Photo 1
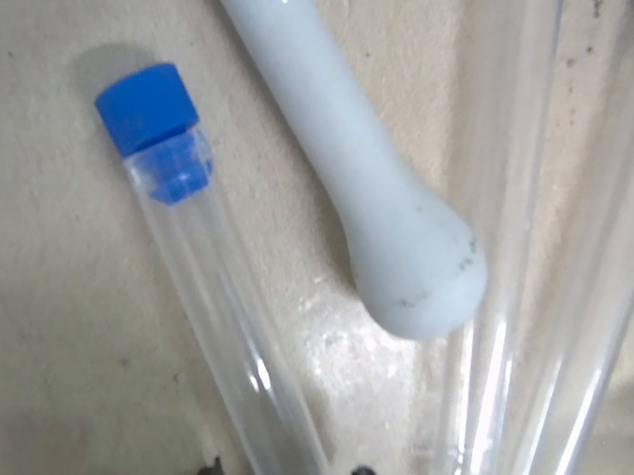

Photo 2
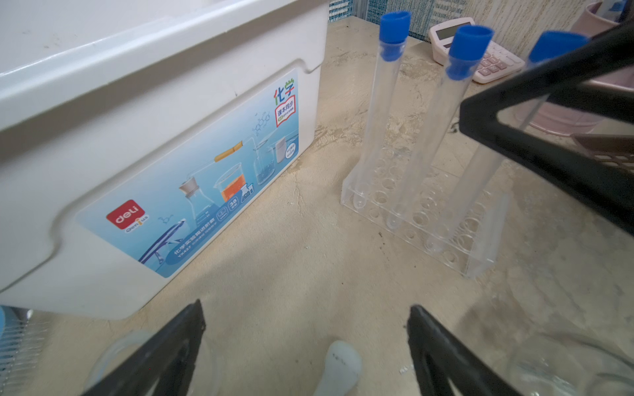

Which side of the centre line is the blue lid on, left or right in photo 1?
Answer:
left
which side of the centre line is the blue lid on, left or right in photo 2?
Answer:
right
